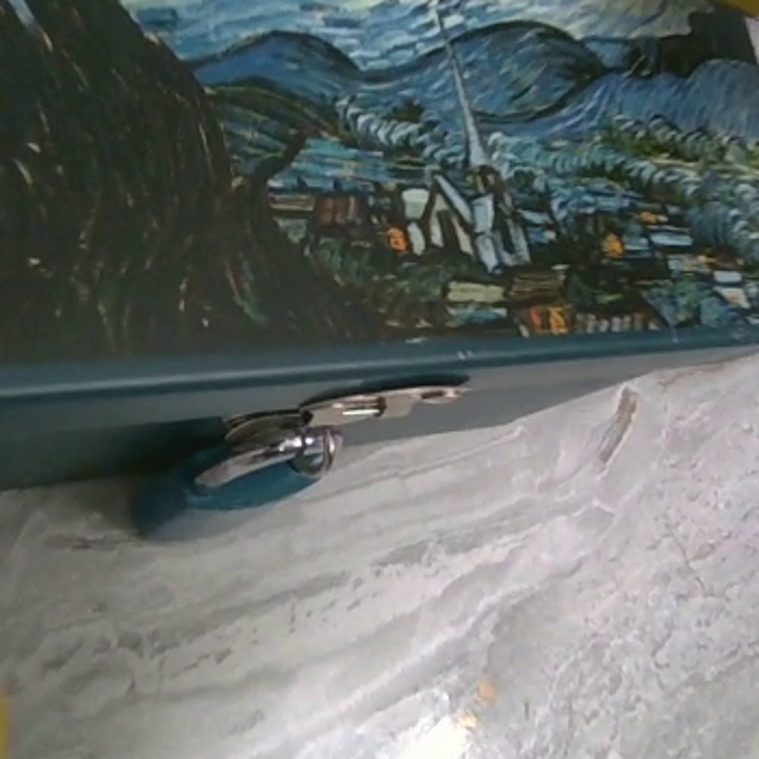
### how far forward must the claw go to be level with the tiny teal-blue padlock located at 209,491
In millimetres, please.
The tiny teal-blue padlock located at 209,491 is 35 mm ahead.

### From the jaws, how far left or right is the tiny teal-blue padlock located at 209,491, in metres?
Maybe 0.024 m left.

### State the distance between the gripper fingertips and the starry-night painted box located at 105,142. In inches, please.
I'd put it at 2.5 in.

